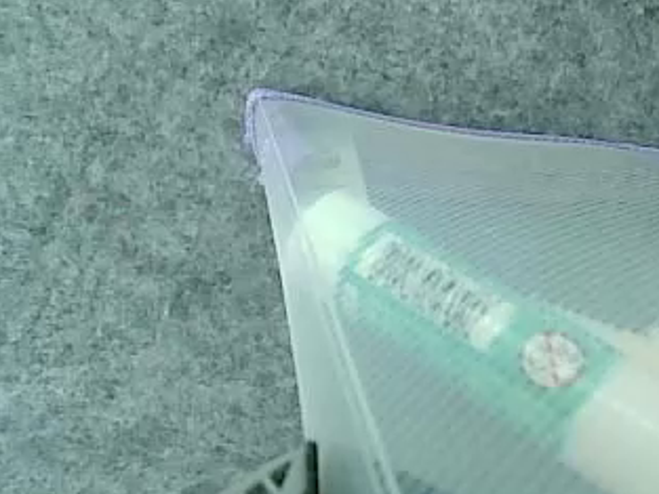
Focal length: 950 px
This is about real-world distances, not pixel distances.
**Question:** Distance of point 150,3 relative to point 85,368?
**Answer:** 9.7 centimetres.

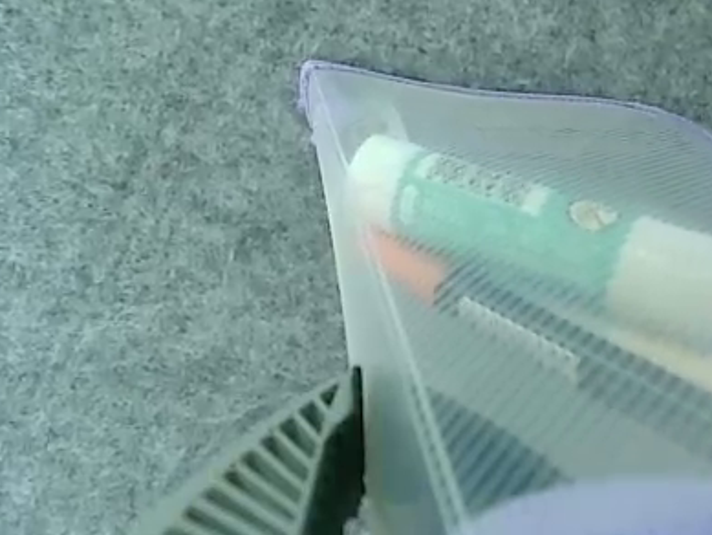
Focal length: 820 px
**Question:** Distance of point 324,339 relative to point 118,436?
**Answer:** 6.9 centimetres.

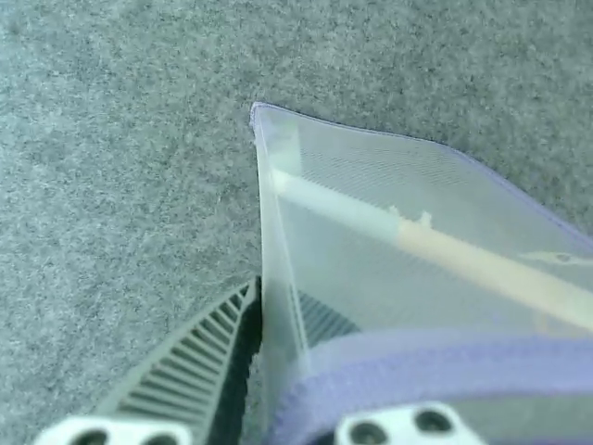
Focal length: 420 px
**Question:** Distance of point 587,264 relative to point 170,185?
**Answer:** 26.9 centimetres.

